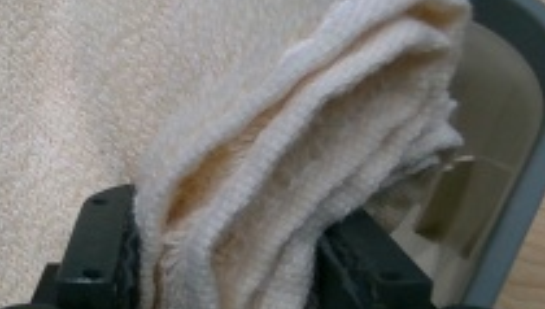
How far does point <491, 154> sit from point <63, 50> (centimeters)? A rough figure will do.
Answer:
11cm.
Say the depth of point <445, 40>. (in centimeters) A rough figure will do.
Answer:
9cm.
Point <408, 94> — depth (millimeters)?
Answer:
93mm.
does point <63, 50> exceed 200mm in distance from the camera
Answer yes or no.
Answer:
No.
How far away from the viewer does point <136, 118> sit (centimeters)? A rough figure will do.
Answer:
10cm.
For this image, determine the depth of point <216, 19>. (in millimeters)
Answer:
95mm.
